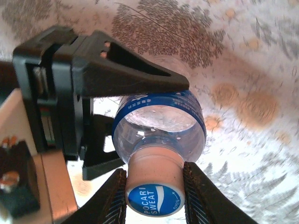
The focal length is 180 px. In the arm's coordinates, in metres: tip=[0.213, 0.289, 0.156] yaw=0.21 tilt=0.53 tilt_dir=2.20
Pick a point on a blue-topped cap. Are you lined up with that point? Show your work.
Blue-topped cap: at (155, 198)
Going straight down, the gripper lands at: (153, 174)
Gap right in the image: about 0.003 m
Gap up in the image: about -0.008 m
Image right, in the arm's axes = (cos(yaw), sin(yaw)) = (cos(0.21), sin(0.21)) = (0.978, 0.208)
Image up, in the arm's axes = (-sin(yaw), cos(yaw)) = (-0.208, 0.978)
Move = gap right * image right + gap up * image up = 0.003 * (0.978, 0.208) + (-0.008) * (-0.208, 0.978) = (0.005, -0.007) m
Target = tip + move = (0.213, 0.289) + (0.005, -0.007) = (0.218, 0.282) m
Length of the move = sqrt(0.005^2 + (-0.007)^2) = 0.009 m
Lined up (within 0.02 m)? 0.009 < 0.02, so yes
